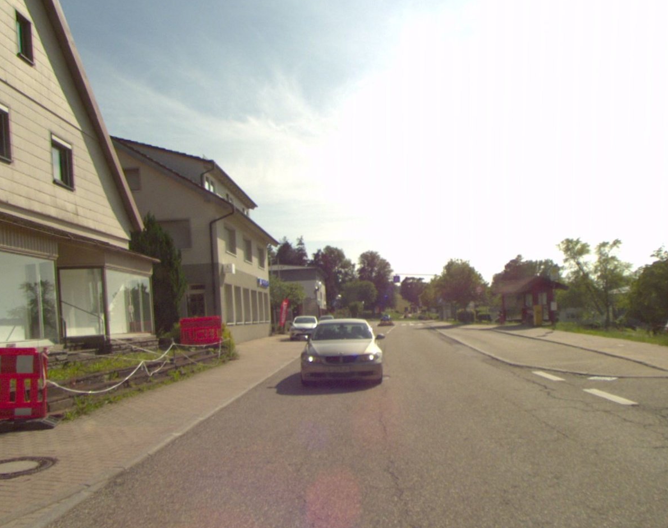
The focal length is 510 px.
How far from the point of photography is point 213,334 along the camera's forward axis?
19127 mm

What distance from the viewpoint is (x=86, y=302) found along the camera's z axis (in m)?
15.0

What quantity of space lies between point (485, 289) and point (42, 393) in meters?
45.1

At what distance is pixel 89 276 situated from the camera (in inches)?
578

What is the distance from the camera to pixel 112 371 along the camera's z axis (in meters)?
12.2

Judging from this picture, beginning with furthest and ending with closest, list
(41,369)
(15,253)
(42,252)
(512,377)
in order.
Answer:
(512,377), (42,252), (15,253), (41,369)

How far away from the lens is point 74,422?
7.97 m

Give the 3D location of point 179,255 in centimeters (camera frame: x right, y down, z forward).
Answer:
(-701, -29, 2439)

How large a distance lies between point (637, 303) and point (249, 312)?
145ft

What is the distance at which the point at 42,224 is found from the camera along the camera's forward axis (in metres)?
13.4

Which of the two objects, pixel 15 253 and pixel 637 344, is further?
pixel 637 344

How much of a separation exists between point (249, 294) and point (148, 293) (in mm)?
11396

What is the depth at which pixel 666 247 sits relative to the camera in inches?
1756

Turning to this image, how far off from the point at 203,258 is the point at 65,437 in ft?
57.1

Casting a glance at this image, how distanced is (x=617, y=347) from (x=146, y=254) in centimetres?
1729

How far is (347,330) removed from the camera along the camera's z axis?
40.2 ft

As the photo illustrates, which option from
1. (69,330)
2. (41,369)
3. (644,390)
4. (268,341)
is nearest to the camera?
(41,369)

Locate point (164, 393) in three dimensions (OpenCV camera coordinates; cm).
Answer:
(-361, 283, 1112)

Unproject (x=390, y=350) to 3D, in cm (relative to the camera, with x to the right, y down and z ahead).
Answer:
(257, 394, 2229)

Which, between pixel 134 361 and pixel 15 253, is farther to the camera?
pixel 134 361

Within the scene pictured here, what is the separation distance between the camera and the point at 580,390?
33.5 ft

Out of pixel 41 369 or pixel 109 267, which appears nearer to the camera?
pixel 41 369

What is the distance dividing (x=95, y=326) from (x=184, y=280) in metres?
5.78
